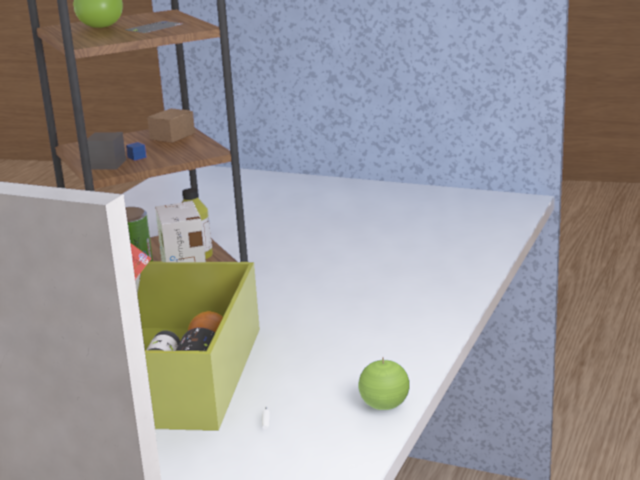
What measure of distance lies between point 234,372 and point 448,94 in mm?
937

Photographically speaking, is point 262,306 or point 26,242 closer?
point 26,242

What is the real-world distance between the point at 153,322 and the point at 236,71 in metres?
0.86

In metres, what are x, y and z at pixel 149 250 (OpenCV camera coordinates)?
(-0.311, 0.019, 1.888)

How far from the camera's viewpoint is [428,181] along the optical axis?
2.29 m

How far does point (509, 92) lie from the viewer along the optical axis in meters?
2.14

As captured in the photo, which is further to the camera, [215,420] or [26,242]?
[215,420]

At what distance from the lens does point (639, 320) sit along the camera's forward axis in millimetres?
3193

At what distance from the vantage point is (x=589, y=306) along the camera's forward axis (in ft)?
10.82

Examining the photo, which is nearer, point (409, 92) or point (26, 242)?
point (26, 242)

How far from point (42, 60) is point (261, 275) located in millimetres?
548

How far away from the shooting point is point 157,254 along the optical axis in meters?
1.97

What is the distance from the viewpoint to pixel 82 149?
1675mm

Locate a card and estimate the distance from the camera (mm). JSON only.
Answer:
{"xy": [154, 26], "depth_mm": 1770}

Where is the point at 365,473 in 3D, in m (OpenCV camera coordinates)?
(0.057, 0.295, 1.305)

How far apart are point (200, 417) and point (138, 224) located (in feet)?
1.78

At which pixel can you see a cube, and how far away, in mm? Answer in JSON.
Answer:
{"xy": [136, 151], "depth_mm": 1795}

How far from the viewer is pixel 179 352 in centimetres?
137.6

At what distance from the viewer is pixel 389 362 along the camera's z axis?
1.43 metres
